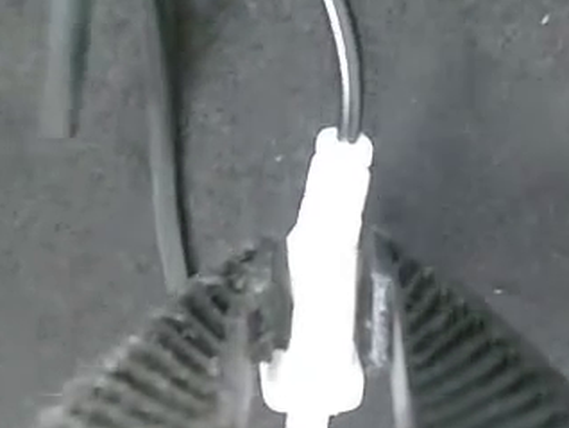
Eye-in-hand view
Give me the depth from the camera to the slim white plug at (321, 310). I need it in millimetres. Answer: 126
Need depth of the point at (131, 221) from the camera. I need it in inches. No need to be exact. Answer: 6
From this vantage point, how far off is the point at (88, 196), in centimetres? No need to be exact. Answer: 15
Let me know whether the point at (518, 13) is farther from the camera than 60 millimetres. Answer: yes
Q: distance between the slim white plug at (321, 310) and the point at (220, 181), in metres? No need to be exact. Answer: 0.03
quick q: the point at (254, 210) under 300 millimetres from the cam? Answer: yes
